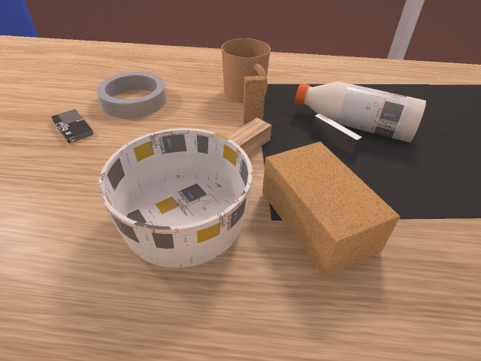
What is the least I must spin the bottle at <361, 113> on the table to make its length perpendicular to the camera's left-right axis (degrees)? Approx. 66°.
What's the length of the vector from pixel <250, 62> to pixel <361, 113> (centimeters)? Approx. 16.8 cm.
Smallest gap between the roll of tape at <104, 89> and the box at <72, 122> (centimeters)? Approx. 3.3 cm.
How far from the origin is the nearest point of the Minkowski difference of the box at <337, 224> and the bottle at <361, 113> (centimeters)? Approx. 10.6 cm.
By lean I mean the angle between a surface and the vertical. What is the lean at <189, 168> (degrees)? Approx. 9°.
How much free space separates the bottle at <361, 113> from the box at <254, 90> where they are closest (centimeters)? Approx. 5.1 cm.
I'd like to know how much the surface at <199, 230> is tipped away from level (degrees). Approx. 87°.
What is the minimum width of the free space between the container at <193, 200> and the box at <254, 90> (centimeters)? Approx. 11.0 cm.
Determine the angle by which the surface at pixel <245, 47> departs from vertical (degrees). Approx. 3°.
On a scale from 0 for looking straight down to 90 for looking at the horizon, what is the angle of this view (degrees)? Approx. 47°.
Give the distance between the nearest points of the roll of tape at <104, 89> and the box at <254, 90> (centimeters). Approx. 12.7 cm.
